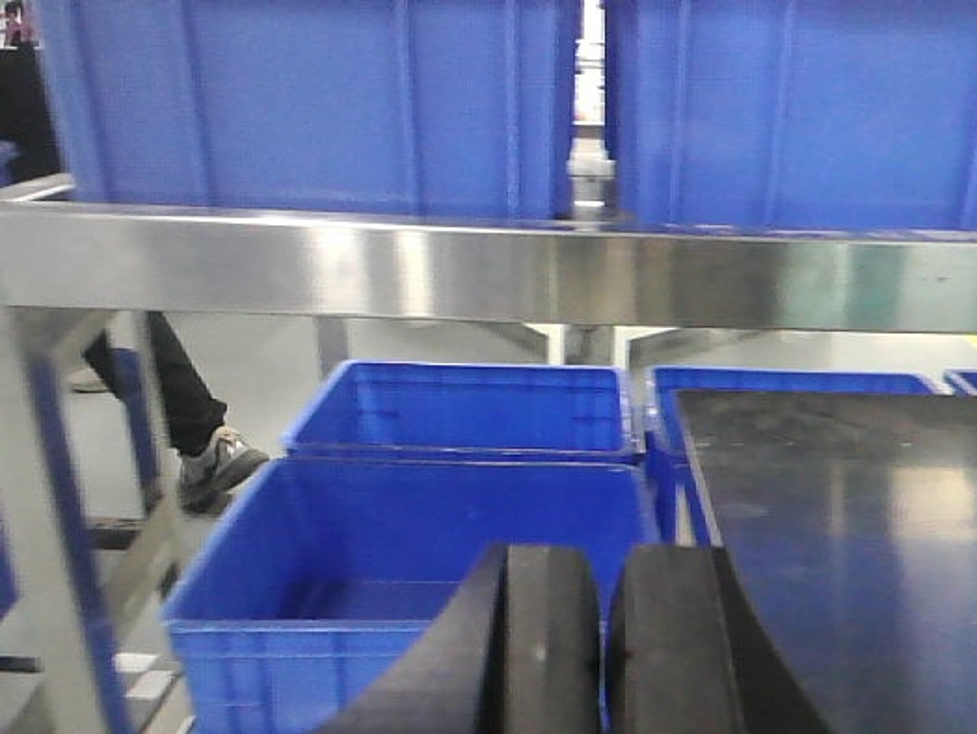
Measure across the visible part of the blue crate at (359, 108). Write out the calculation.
True size ≈ 32.4 cm
Edges: (54, 108), (570, 108)
Size in the image = 570 − 54 = 516 px
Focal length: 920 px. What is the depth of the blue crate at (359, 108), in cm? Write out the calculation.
Depth = focal length × true size / size in the image = 920 × 32.4 / 516 = 57.8 cm
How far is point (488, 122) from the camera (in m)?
0.595
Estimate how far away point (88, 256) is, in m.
0.570
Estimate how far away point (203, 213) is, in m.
0.581
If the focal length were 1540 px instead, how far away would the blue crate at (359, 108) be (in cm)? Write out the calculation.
Depth = focal length × true size / size in the image = 1540 × 32.4 / 516 = 96.7 cm
